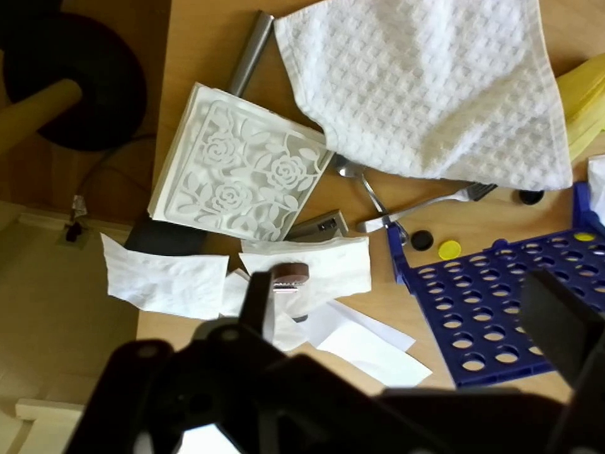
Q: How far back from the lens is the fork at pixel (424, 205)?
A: 63.7 centimetres
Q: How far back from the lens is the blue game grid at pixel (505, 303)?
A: 51.4 centimetres
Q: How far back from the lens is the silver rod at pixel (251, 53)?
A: 50.9 centimetres
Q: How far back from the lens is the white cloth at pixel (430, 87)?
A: 54.4 centimetres
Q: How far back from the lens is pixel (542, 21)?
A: 52.9 centimetres
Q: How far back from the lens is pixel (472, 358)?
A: 46.9 centimetres
